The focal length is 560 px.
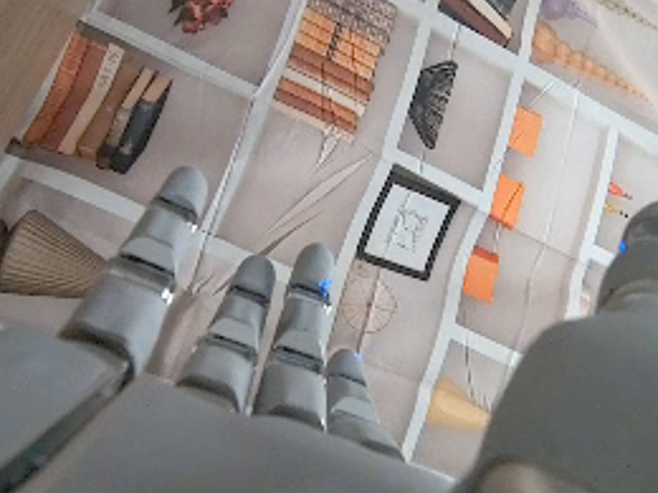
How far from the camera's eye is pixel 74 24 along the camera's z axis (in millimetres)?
600

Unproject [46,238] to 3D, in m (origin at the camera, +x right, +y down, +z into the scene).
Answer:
(-0.273, -0.005, 0.559)

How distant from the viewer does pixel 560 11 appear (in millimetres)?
774

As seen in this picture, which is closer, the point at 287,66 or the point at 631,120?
the point at 287,66

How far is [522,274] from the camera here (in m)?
0.707

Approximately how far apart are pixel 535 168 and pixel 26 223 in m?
0.593

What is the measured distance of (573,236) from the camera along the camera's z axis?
734mm

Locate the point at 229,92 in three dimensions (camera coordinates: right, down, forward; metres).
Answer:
(-0.109, -0.156, 0.640)

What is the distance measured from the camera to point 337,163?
657mm

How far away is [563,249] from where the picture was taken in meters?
0.727

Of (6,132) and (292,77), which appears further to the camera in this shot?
(292,77)

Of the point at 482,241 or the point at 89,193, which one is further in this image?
the point at 482,241

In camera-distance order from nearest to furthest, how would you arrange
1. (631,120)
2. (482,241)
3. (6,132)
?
(6,132) → (482,241) → (631,120)

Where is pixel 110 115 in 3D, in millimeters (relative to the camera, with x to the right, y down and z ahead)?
(-225, -124, 601)

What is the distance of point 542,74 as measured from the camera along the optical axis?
0.754 meters

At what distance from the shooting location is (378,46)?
27.53 inches

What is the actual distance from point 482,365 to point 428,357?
0.238ft

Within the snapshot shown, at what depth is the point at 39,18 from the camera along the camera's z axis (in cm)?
52.3

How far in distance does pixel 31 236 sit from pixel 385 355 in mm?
380

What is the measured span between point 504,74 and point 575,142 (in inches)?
5.10

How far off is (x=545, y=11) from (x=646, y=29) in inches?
6.64

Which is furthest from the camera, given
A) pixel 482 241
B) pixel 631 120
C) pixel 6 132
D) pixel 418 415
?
pixel 631 120

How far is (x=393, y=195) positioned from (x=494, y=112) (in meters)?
0.180
